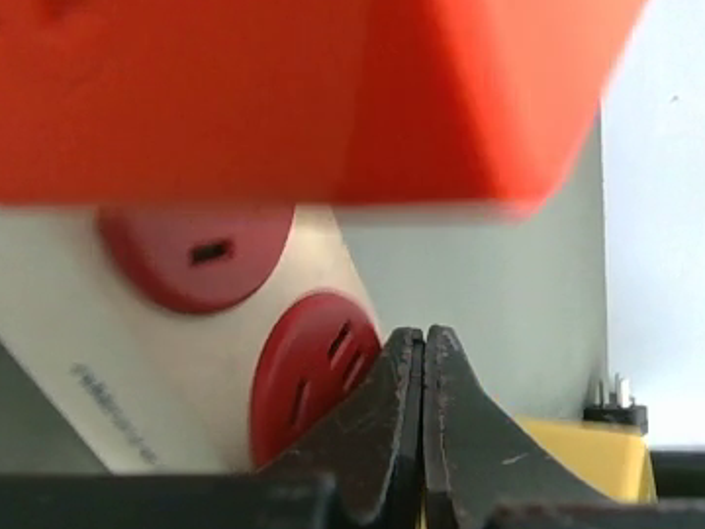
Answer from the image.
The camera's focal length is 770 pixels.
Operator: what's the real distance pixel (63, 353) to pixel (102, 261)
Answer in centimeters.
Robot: 1.7
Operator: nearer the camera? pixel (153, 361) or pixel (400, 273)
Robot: pixel (153, 361)
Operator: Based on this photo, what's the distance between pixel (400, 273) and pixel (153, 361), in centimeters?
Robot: 13.5
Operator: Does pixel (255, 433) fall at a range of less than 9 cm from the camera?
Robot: no
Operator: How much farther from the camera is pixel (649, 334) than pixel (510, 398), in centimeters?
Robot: 20.4
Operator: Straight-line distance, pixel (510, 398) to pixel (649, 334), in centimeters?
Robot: 25.0
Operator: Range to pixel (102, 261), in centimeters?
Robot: 9.3
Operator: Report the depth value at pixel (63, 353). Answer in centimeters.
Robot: 10.3
